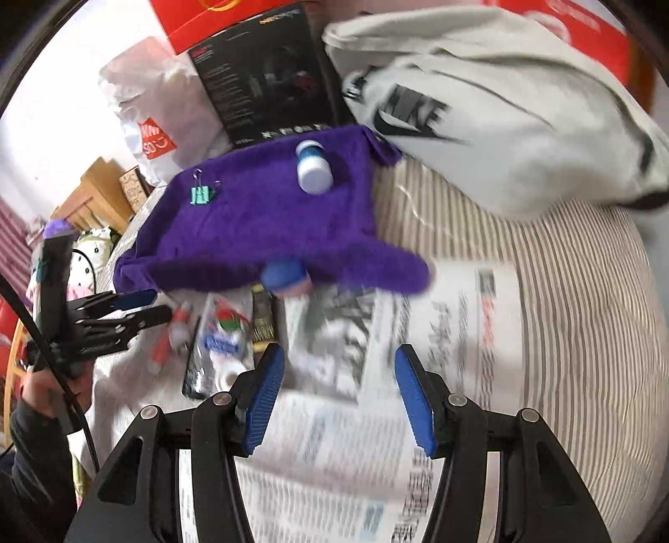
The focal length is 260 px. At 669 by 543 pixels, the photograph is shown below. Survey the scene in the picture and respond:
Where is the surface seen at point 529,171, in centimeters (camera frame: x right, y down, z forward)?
(15.1, -9.0, 14.9)

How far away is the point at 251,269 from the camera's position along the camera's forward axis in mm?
213

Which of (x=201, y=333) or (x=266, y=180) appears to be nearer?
(x=201, y=333)

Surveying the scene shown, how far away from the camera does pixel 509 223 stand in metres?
0.211

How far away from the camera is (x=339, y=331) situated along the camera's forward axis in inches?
7.55

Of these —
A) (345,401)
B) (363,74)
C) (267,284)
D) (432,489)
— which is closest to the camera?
(432,489)

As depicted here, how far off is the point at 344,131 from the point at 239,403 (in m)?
0.317

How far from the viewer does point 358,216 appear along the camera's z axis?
0.660ft

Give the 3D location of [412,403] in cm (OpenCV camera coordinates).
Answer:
(2.7, 4.5, 8.6)

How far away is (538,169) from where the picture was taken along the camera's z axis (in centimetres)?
14.2

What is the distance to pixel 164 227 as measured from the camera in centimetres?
32.1

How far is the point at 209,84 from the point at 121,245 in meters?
0.339

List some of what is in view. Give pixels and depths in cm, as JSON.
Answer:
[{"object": "clip", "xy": [202, 193], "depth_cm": 32.0}, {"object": "tube", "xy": [312, 167], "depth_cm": 24.7}, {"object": "blue cap", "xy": [289, 278], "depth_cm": 19.0}, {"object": "newspaper", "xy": [447, 348], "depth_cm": 16.4}]

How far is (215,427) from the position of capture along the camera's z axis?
2.36 inches

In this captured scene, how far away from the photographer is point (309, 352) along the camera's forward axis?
0.189 metres

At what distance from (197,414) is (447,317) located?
6.50 inches

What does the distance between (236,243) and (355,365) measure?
18.3 cm

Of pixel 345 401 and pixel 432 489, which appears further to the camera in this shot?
pixel 345 401
